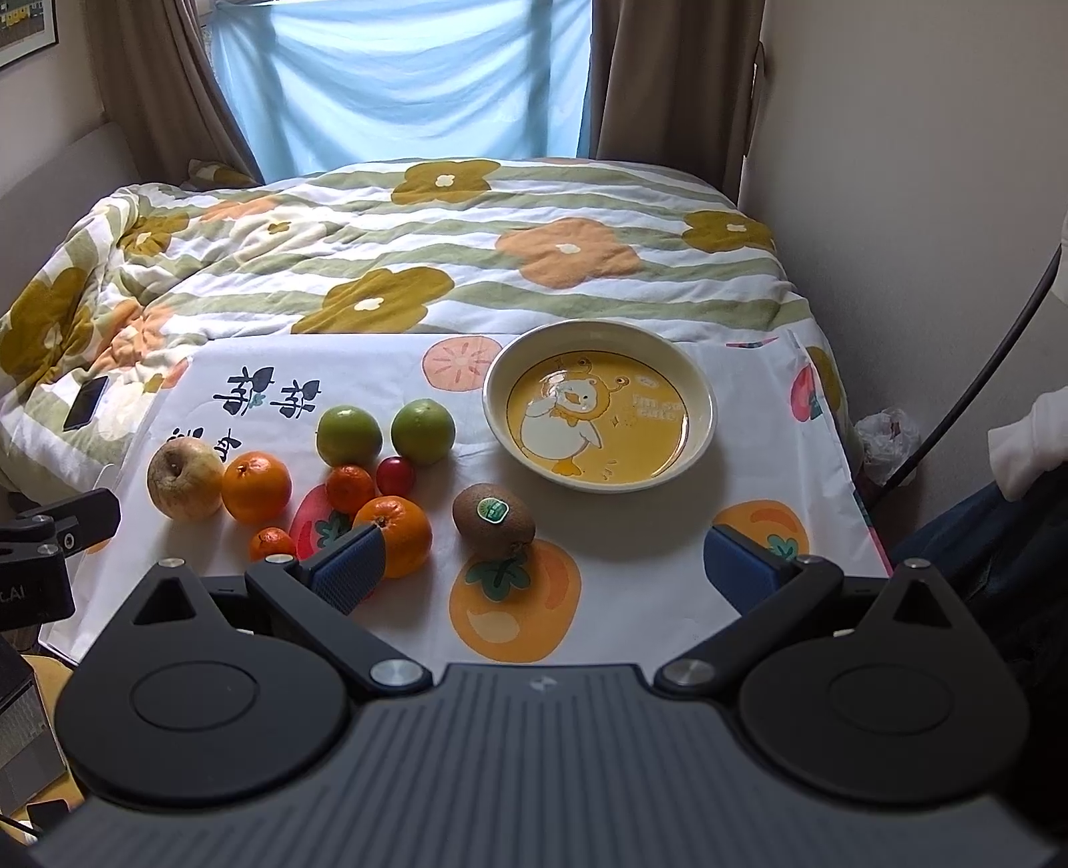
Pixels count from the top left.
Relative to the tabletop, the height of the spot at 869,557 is 52 millimetres.
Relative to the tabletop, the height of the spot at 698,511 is 0 millimetres.
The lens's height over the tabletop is 336 millimetres.
